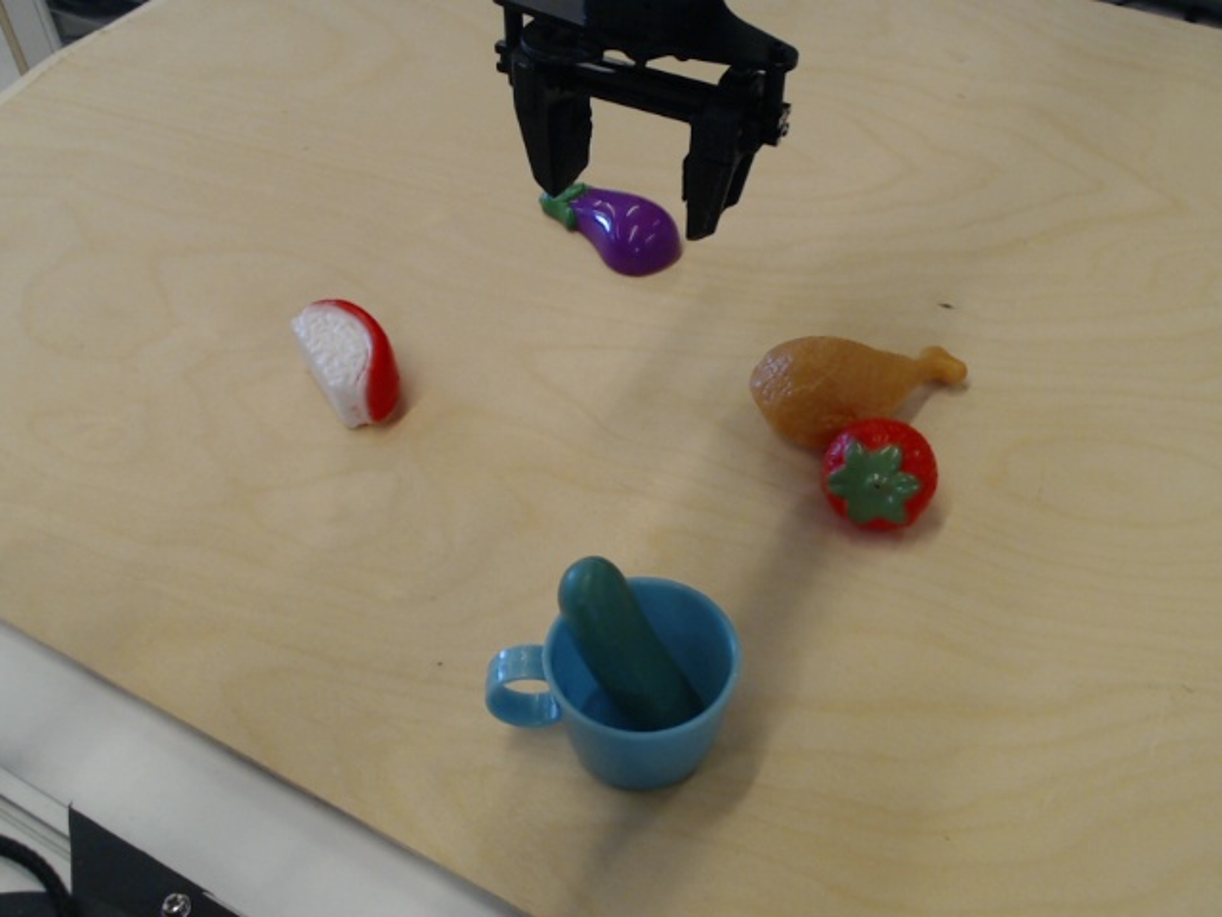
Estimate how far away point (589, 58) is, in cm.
38.0
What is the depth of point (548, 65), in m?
0.377
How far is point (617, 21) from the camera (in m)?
0.349
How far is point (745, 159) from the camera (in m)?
0.387
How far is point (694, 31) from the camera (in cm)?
35.5
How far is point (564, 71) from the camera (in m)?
0.378
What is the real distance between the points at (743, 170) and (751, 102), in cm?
3.3
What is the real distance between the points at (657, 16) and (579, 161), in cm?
8.4
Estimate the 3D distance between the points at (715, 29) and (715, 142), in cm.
3.4
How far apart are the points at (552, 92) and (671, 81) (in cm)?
4.0
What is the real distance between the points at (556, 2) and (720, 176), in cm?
7.6
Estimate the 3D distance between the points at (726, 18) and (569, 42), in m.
0.056
